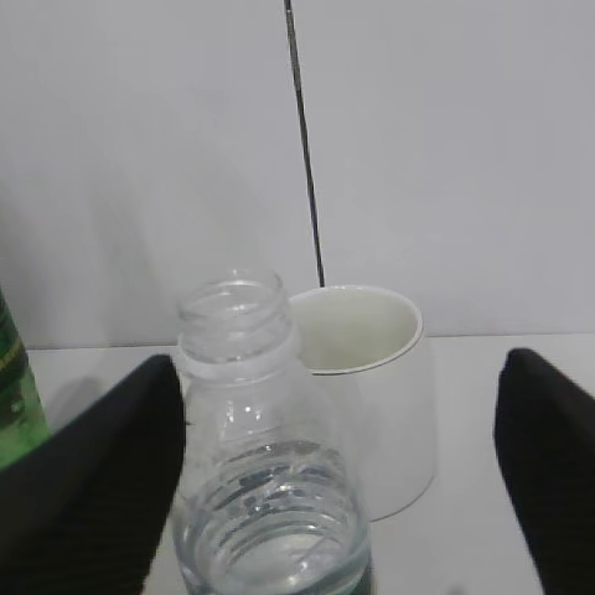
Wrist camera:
What distance along the pointing axis separates the jaws from the cestbon at (264, 484)?

2.9 centimeters.

Estimate how far the cestbon at (264, 484) sits to the left or right of the gripper tips.

Left 2.1 centimeters.

For alignment with the cestbon at (264, 484), how much vertical motion in the tool frame does the gripper need?

Down 4.7 centimeters.

